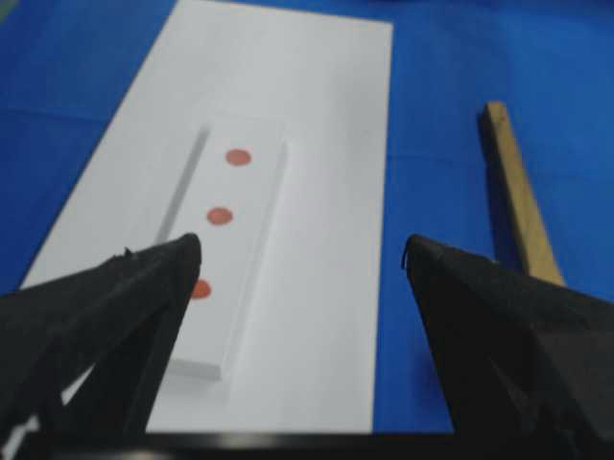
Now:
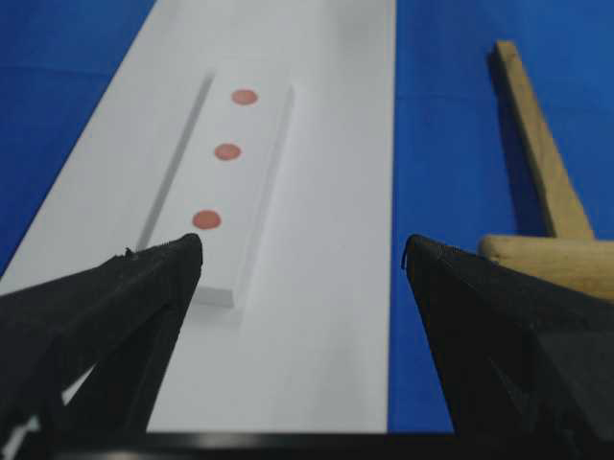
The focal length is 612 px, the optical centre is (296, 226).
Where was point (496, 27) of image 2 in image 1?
[488, 86]
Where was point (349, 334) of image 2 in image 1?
[333, 411]
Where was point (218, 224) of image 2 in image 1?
[208, 294]
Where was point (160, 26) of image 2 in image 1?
[157, 73]
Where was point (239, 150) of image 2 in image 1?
[231, 215]
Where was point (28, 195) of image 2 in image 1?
[21, 251]
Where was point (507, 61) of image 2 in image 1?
[496, 123]
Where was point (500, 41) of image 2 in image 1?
[491, 103]
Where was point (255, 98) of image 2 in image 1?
[248, 159]
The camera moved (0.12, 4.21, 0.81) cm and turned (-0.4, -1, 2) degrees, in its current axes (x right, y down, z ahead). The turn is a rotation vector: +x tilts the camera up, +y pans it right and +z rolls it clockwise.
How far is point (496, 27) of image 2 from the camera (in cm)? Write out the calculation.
Same point in image 1: (488, 86)
Lens distortion: small
With the camera's turn undone = (488, 86) rotated by (0.4, 1, -2) degrees = (495, 74)
Shift in y = 74 - 27 = 47 px
Pixels from centre = 74 - 226 = -152 px
Depth = (focal length * move down - pixels from centre * move ahead) / shift = (612 * 4.21 - (-152) * 0.81) / 47 = (2576.52 - (-123.12)) / 47 = 2699.64 / 47 = 57.4 cm
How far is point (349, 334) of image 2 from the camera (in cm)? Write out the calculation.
Same point in image 1: (333, 411)
Lens distortion: small
With the camera's turn undone = (333, 411) rotated by (0.4, 1, -2) degrees = (350, 405)
Shift in y = 405 - 334 = 71 px
Pixels from centre = 405 - 226 = 179 px
Depth = (focal length * move down - pixels from centre * move ahead) / shift = (612 * 4.21 - 179 * 0.81) / 71 = (2576.52 - 144.99) / 71 = 2431.53 / 71 = 34.2 cm
